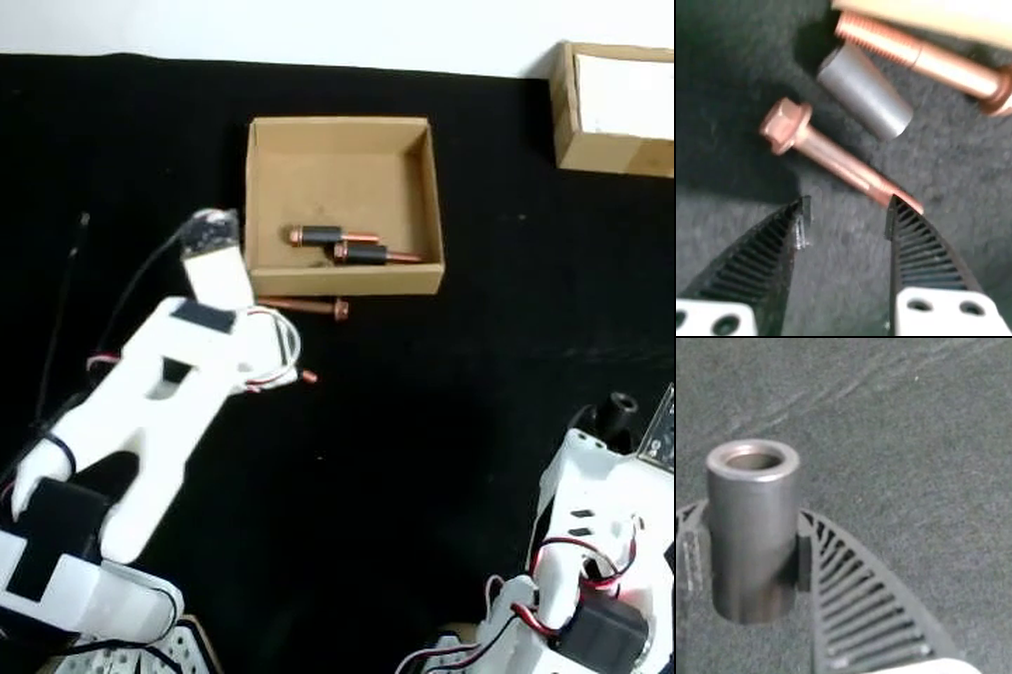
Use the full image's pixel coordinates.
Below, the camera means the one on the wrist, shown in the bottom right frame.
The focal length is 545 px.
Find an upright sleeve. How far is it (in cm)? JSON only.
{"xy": [752, 496], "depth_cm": 11.1}
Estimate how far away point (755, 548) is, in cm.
11.6
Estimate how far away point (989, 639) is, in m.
0.209
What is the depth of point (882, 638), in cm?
8.8
